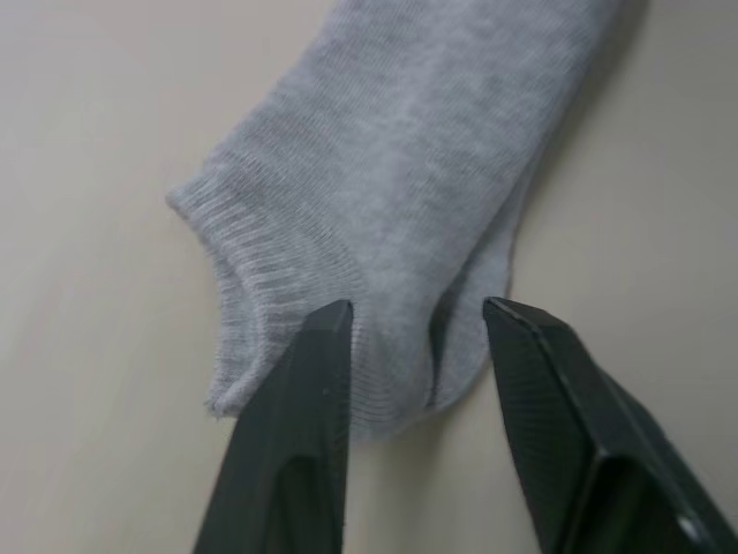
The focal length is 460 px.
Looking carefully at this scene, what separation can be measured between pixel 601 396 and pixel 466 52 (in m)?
0.087

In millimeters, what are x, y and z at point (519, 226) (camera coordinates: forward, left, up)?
(104, -34, 11)

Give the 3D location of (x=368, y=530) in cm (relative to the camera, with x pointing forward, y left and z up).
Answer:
(9.8, 0.0, -5.5)

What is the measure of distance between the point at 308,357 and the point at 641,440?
4.7 cm

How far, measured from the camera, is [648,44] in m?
0.104

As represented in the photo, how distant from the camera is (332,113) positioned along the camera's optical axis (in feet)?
0.389

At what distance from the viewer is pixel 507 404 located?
0.264 feet

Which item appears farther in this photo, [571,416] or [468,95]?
[468,95]

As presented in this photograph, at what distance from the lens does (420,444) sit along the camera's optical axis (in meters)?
0.097

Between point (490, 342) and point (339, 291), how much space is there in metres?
0.036

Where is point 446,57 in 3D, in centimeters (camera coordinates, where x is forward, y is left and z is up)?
(11.3, -2.0, 5.5)

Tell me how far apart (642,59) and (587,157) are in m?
0.027

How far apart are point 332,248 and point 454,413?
48 mm

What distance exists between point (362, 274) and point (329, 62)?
2.26 inches

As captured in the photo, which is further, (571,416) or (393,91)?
(393,91)

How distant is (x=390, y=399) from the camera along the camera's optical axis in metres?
0.100

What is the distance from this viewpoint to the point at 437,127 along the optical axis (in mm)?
109

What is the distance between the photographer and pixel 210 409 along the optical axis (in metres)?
0.099

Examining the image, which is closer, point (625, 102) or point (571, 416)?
point (571, 416)

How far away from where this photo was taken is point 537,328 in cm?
7.4

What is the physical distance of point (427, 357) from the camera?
102mm
